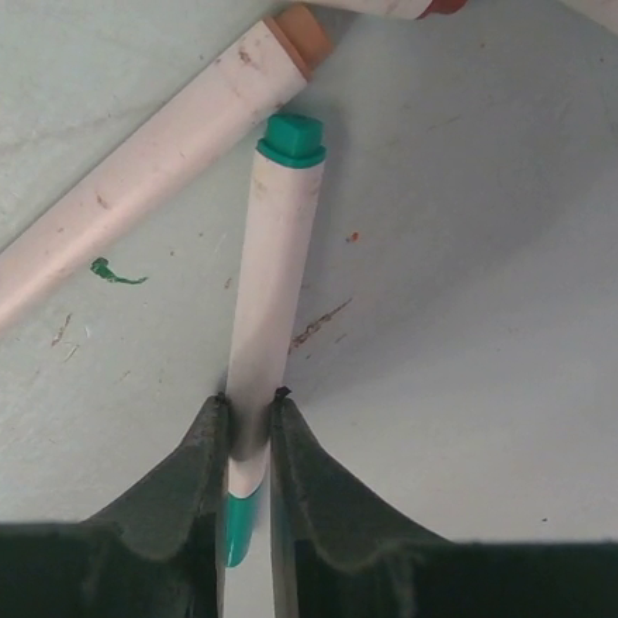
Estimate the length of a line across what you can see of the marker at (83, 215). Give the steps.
Real size ≈ 1.2 cm
Edge pixels: (66, 195), (108, 246)
Apparent size = √((108 - 66)² + (246 - 195)²) = 66 px
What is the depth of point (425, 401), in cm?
15.8
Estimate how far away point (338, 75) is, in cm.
11.0
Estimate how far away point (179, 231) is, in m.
0.124
